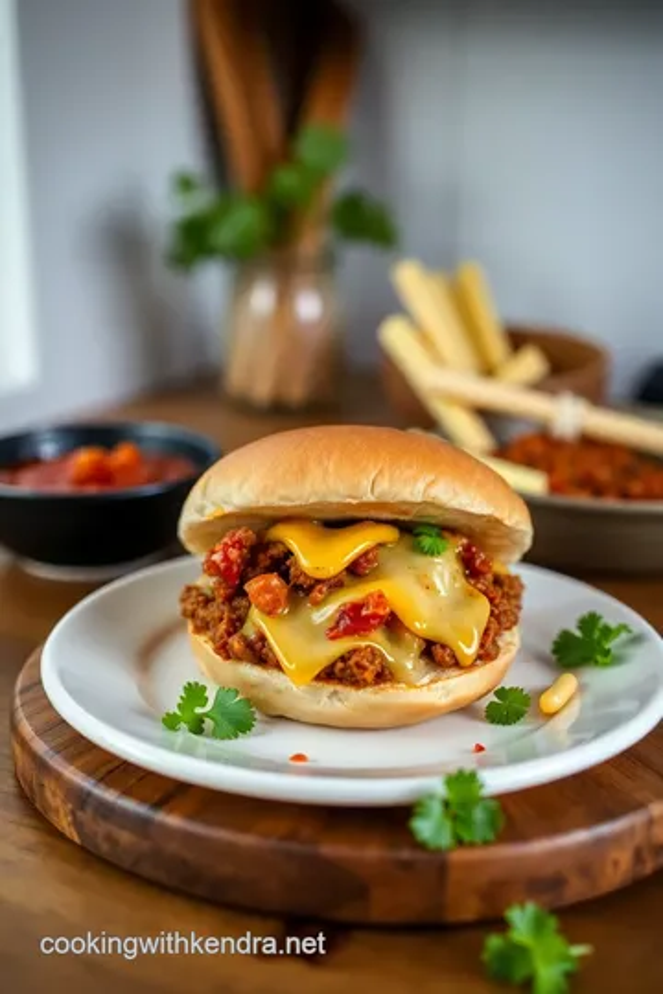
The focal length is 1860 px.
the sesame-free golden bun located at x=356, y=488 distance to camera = 58.3 cm
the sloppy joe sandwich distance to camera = 59.0 cm
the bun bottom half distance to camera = 57.0 cm
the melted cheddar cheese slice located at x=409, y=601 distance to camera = 58.4 cm
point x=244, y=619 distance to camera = 60.0 cm
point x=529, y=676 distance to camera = 62.2 cm
